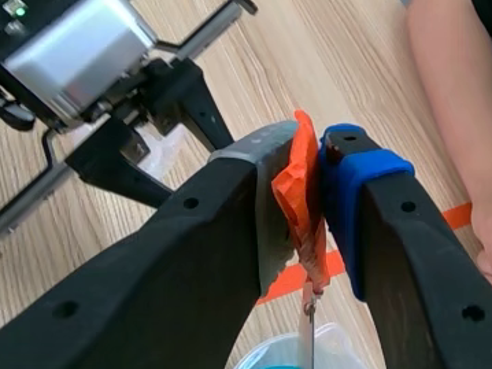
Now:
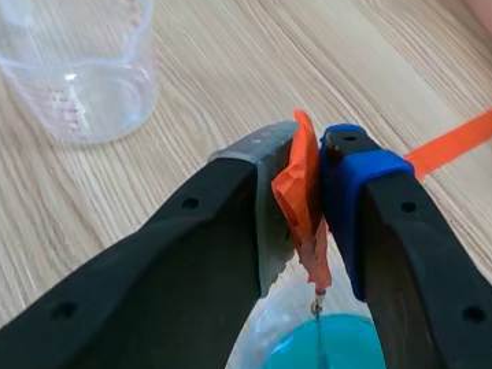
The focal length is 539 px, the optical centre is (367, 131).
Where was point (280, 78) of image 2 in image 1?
hidden
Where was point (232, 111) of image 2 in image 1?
hidden
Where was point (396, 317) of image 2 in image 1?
on the gripper
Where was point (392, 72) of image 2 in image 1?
hidden
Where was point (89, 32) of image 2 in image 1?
hidden
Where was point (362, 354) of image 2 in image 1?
out of view
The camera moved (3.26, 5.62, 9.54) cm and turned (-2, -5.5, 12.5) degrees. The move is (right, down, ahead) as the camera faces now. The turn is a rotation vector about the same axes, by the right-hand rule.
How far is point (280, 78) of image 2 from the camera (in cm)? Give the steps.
In image 1: hidden, so can't triangulate
Depth by eye ~ 39.5 cm
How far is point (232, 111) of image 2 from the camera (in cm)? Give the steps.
In image 1: hidden, so can't triangulate
Depth by eye ~ 37.2 cm
